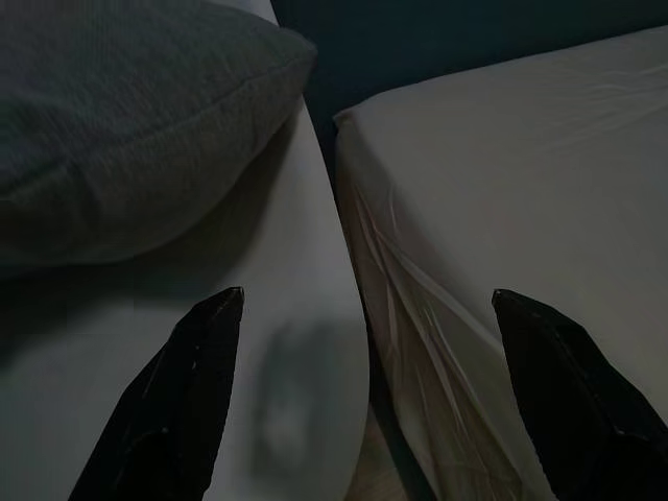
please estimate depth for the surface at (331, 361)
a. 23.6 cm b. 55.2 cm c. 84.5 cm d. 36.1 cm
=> a
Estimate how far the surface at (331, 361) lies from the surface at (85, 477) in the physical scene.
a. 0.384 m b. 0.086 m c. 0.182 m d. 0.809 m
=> c
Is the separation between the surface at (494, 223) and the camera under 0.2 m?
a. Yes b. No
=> b
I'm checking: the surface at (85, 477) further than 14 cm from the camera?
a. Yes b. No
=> b
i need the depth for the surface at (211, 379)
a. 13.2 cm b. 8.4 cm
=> b
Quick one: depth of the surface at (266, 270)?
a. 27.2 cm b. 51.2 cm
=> a
